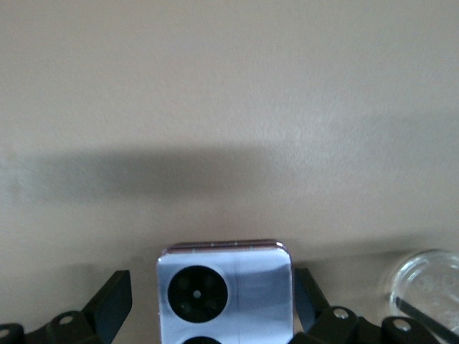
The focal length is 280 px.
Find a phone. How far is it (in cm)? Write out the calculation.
Pixel: (224, 295)
Edge pixels: (158, 294), (292, 291)
Size in the image = √((292 - 158)² + (294 - 291)²) = 134 px
True size ≈ 7.3 cm
Depth = focal length · true size / size in the image = 280 · 7.3 / 134 = 15.3 cm
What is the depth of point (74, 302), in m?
0.16
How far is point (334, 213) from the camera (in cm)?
16.2
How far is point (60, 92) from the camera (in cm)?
15.8
